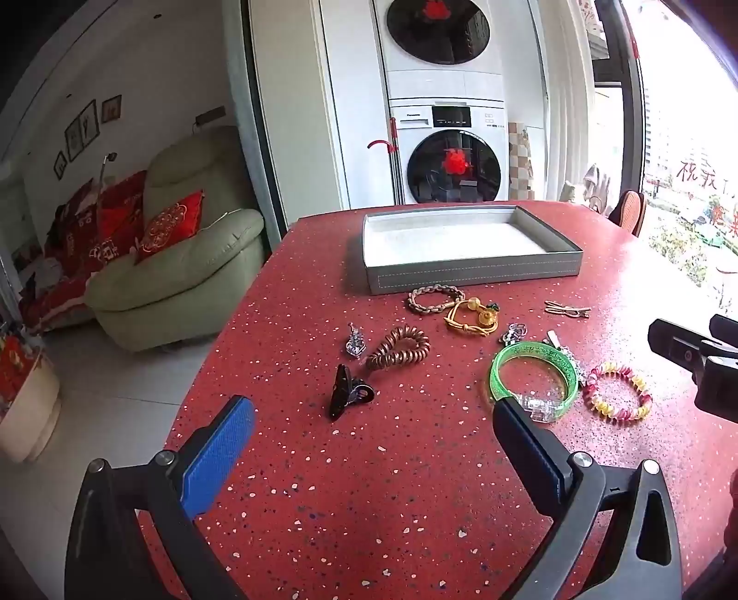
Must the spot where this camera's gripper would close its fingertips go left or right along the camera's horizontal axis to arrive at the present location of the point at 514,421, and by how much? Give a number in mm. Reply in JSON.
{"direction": "right", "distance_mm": 51}

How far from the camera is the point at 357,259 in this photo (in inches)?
16.70

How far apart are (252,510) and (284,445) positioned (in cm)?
5.7

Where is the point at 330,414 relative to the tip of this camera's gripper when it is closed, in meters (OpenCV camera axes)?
(-0.031, 0.041, 0.076)

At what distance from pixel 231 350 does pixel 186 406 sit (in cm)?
8.5

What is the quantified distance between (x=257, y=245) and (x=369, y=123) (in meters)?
0.809

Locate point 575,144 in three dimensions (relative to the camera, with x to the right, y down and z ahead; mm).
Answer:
(958, -805, 896)

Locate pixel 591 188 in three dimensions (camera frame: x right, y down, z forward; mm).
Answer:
(858, -499, 784)

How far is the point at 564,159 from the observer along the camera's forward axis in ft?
3.330

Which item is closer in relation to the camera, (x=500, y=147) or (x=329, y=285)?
(x=329, y=285)

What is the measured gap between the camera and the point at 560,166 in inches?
41.50

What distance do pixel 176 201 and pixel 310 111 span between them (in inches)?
37.78

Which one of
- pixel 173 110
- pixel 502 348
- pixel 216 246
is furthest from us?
pixel 173 110

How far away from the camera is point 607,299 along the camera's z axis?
0.877ft

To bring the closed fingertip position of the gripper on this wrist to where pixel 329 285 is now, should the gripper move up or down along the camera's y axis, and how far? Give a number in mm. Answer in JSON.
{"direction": "up", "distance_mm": 75}

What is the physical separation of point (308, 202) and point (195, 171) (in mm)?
833

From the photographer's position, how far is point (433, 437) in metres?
0.181

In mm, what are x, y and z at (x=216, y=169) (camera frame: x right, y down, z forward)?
(-871, -815, 1264)

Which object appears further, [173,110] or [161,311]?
[173,110]

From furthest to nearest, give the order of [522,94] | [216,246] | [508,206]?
[522,94]
[216,246]
[508,206]

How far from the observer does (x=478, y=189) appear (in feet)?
4.343

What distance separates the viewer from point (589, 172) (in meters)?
0.759

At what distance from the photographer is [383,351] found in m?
0.244

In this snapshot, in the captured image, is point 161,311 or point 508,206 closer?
point 508,206

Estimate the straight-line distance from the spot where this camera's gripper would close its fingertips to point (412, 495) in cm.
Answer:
8.2

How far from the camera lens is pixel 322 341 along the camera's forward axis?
28.2cm

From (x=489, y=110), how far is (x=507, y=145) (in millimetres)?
212
